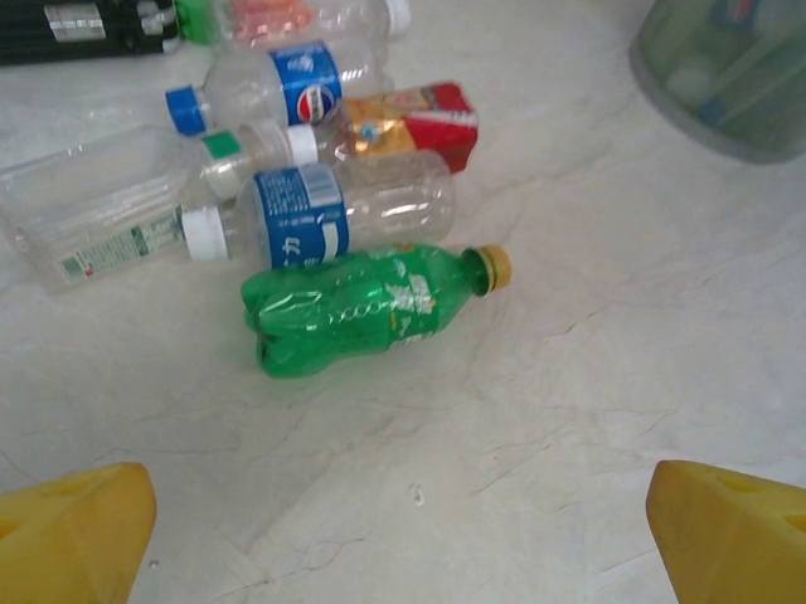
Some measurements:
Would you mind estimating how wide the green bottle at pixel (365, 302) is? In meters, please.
0.053 m.
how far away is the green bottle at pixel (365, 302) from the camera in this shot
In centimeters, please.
26.0 cm.
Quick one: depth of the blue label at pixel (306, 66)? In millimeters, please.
332 mm.
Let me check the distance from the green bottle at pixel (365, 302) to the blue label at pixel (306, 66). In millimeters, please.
181 mm.
